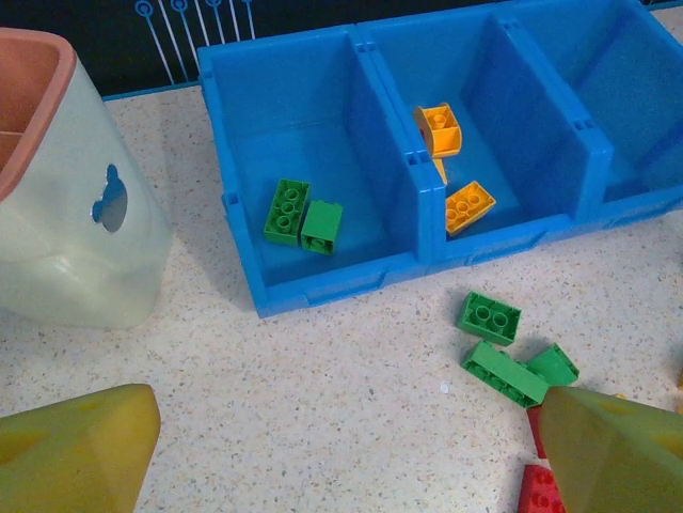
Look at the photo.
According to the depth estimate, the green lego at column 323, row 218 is 15.5in from the camera.
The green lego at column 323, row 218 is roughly 1.3in across.
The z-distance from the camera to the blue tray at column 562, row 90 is 14.6in.
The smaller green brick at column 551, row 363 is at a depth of 13.6in.
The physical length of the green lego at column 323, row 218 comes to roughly 1.9in.
